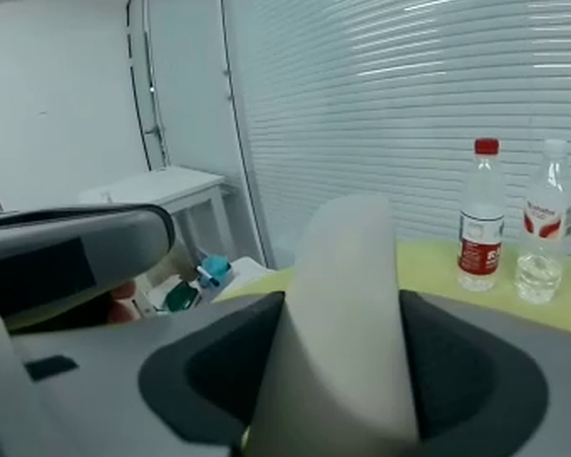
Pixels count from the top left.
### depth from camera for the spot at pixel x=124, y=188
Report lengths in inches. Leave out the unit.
49.8

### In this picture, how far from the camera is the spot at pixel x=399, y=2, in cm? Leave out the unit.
34.6

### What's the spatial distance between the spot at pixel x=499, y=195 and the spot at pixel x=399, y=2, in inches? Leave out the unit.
17.2

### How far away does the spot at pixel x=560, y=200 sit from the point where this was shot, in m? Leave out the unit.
0.193

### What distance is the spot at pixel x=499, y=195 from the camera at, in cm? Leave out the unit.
25.6

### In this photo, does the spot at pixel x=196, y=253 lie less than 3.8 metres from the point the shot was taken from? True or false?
true

